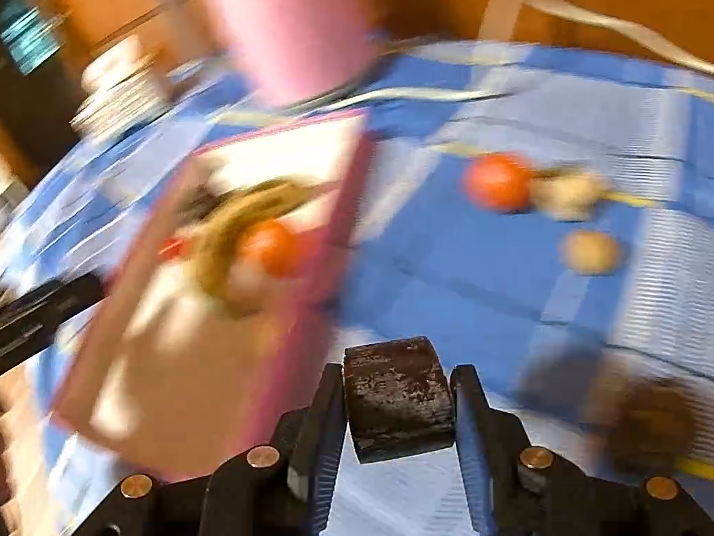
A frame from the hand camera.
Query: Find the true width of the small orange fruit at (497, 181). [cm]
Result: 4.2 centimeters
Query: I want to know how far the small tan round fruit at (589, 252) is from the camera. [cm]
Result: 21.1 centimeters
